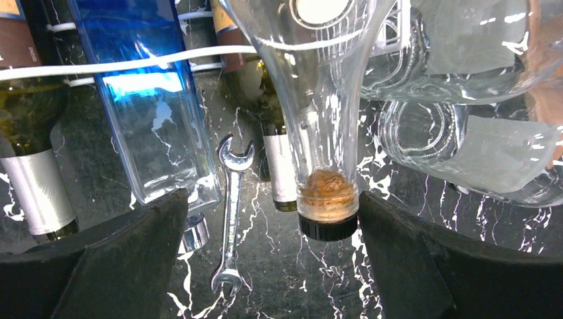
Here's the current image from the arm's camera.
(1) To carry the silver cap at <196, 232> over to the bottle at <34, 98>, should the arm head toward the left side of the frame?
Solution: Yes.
(2) Which half of a non-mirrored copy of this photo contains the bottle at <34, 98>, right or left?
Solution: Left.
